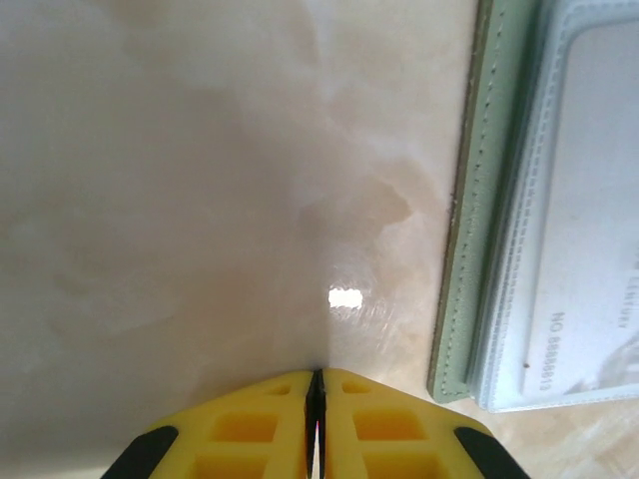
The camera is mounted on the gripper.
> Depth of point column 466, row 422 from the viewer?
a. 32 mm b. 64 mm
b
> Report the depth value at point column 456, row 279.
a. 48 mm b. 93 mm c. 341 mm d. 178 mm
b
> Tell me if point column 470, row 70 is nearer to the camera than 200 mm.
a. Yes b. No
a
